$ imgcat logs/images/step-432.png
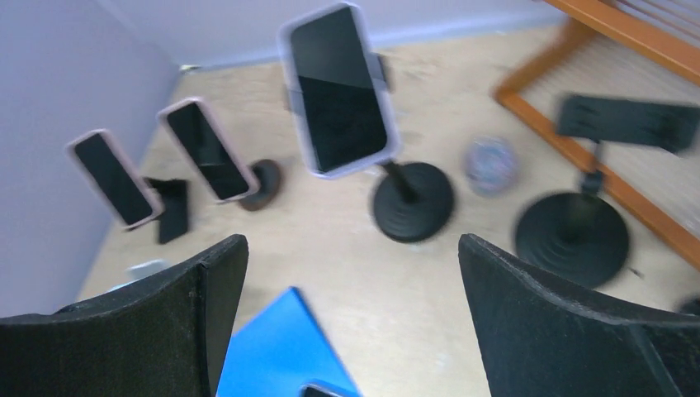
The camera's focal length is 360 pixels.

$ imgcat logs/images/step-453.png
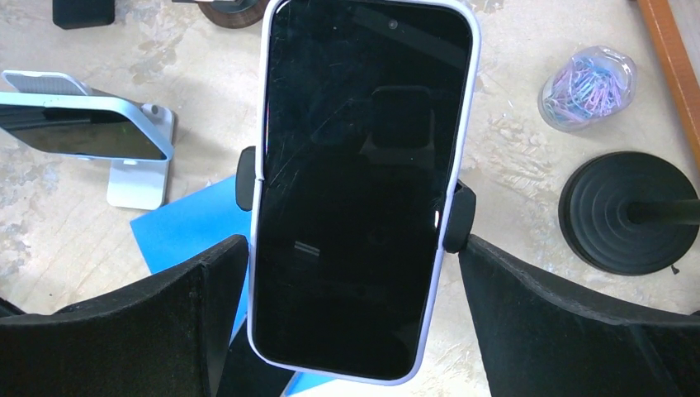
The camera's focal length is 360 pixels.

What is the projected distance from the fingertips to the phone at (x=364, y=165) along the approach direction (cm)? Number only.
1.2

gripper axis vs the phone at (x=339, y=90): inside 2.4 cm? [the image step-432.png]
no

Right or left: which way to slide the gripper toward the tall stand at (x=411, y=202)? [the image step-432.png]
right

